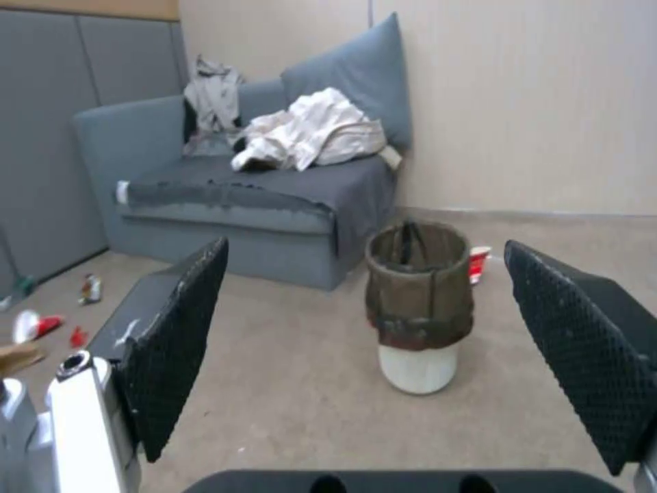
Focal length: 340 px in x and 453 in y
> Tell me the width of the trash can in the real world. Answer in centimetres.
Around 23.7 cm, I'd say.
